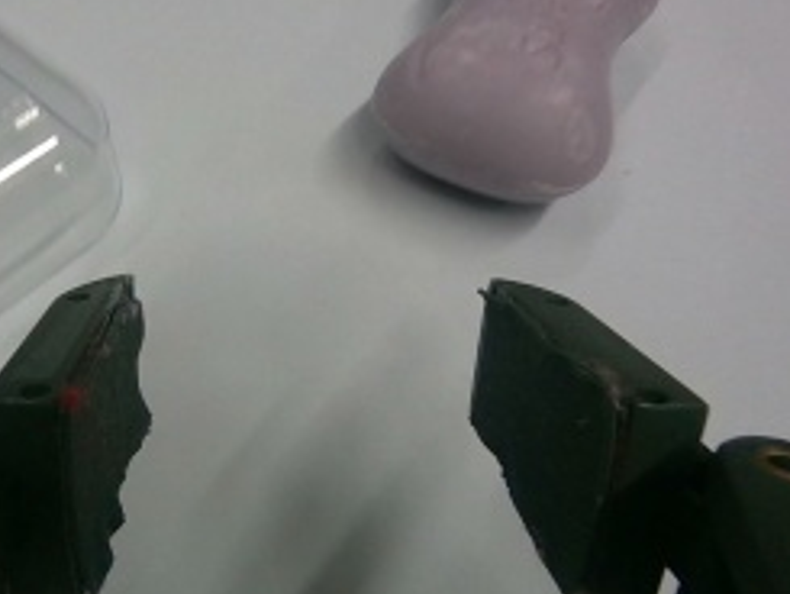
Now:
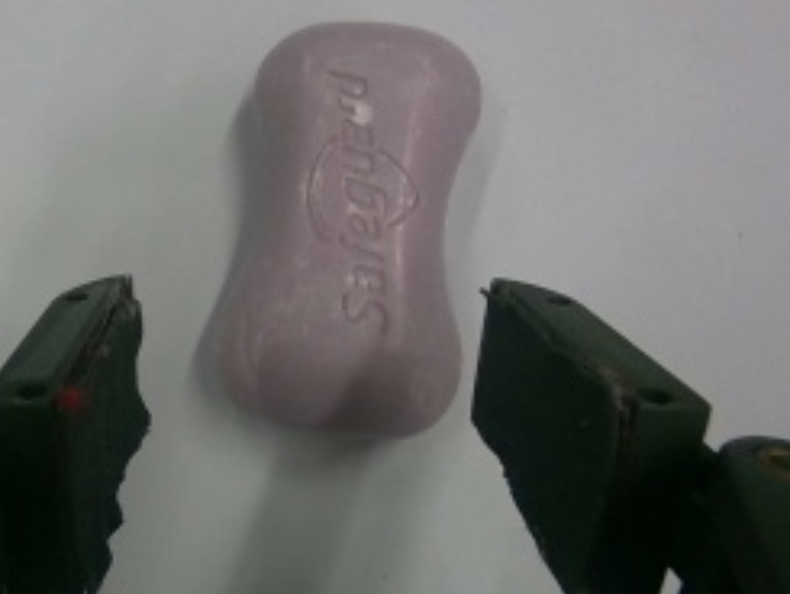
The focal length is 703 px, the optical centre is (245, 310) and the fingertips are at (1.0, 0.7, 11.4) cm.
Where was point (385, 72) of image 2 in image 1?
out of view
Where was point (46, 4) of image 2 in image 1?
out of view
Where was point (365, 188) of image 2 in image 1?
out of view
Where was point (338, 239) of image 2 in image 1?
[526, 5]
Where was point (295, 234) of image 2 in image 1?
out of view
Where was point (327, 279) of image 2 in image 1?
[510, 23]
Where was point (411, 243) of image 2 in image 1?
[591, 28]
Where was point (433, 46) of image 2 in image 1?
out of view
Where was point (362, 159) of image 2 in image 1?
out of view
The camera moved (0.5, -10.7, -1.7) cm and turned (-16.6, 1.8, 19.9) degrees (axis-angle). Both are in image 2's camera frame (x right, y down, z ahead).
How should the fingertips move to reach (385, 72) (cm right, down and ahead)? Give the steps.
In image 1: out of view, so can't triangulate
Depth by eye: about 14.9 cm
Right of the camera = (x - centre x) * depth / focal length = (385 - 245) * 14.9 / 703 = 3.0 cm
Down from the camera = (y - centre y) * depth / focal length = (72 - 310) * 14.9 / 703 = -5.0 cm
From the fingertips = (right, down, depth) - fingertips = (3.0, -5.0, 14.9) - (1.0, 0.7, 11.4) = (2.0, -5.7, 3.5) cm
Between the fingers? no
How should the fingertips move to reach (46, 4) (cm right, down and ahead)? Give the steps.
In image 1: out of view, so can't triangulate
Depth by eye: about 19.9 cm
Right of the camera = (x - centre x) * depth / focal length = (46 - 245) * 19.9 / 703 = -5.6 cm
Down from the camera = (y - centre y) * depth / focal length = (4 - 310) * 19.9 / 703 = -8.7 cm
From the fingertips = (right, down, depth) - fingertips = (-5.6, -8.7, 19.9) - (1.0, 0.7, 11.4) = (-6.6, -9.4, 8.5) cm
Between the fingers? no
